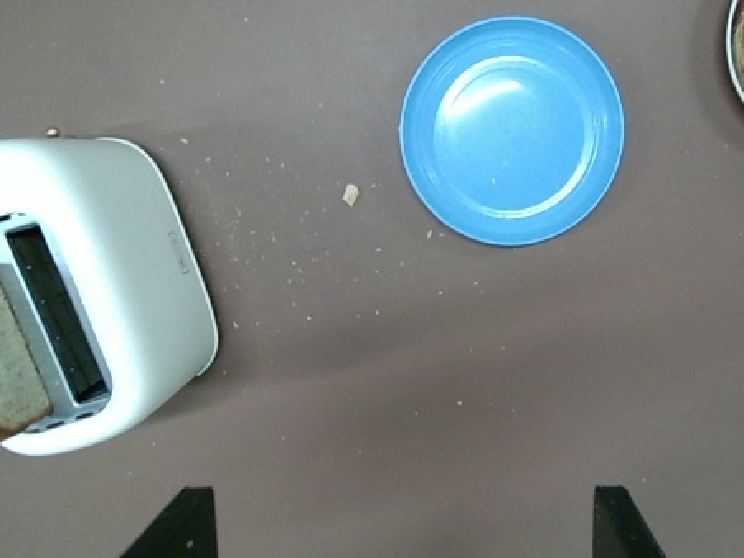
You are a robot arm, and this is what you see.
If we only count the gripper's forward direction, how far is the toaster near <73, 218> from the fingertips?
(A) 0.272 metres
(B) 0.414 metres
(A)
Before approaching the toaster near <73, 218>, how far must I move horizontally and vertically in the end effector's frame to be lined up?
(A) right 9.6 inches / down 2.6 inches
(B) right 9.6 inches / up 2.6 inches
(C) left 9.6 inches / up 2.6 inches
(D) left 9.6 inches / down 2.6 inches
(C)
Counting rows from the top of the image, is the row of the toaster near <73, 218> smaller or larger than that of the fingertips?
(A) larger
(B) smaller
(B)
